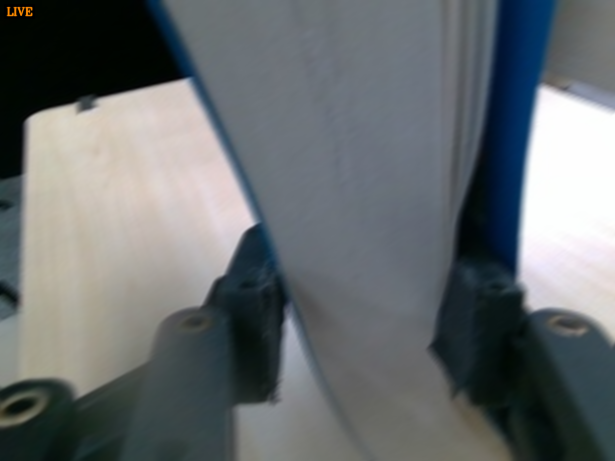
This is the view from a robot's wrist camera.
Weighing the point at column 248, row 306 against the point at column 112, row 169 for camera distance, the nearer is the point at column 248, row 306.
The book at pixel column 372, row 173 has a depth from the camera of 7.5cm.
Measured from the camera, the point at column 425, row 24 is 6.1cm away.
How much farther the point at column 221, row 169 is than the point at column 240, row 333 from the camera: 33.3cm.
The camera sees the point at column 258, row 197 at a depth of 7.7cm.
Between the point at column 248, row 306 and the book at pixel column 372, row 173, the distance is 3.2cm.
